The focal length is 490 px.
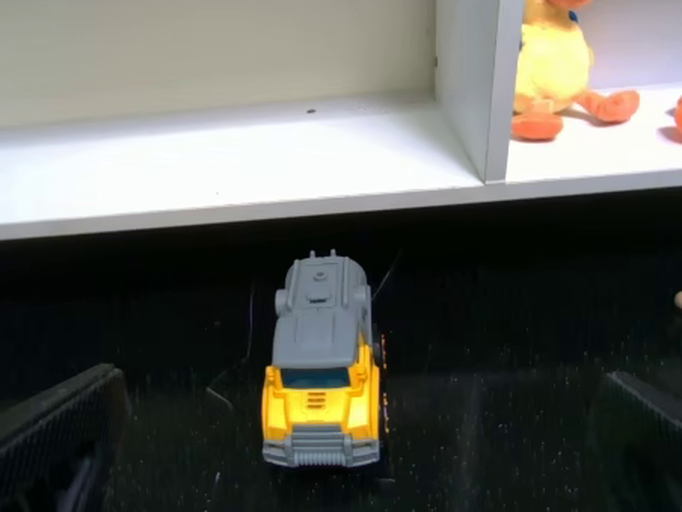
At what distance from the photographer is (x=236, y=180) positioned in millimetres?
328

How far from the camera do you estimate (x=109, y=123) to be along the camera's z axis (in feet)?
1.464

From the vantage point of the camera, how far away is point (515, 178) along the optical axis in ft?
0.984

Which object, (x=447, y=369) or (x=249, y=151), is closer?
(x=447, y=369)

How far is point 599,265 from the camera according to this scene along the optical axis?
1.243 feet

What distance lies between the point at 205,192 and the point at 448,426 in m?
0.205

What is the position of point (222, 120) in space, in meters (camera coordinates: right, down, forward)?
(-0.105, -0.120, 0.430)

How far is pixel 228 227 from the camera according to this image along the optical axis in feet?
1.520

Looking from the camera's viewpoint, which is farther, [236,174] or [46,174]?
[46,174]

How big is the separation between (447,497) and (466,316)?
0.135m

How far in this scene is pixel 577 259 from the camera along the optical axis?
38.7cm

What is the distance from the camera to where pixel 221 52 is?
0.431 meters

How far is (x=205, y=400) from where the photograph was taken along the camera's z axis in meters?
0.294

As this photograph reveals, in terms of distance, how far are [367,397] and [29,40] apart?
1.401ft

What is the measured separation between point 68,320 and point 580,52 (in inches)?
16.81

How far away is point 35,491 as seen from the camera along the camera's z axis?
72 mm

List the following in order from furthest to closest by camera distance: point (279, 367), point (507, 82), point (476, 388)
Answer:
point (476, 388)
point (507, 82)
point (279, 367)

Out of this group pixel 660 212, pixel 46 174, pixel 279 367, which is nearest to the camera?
pixel 279 367

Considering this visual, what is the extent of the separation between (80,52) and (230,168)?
0.211m

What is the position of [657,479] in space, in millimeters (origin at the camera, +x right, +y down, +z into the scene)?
(50, 36, 79)

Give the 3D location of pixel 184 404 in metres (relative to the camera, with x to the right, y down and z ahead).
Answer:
(-0.094, 0.089, 0.293)

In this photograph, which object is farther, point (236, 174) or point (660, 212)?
point (660, 212)

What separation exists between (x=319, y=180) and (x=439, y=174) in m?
0.077
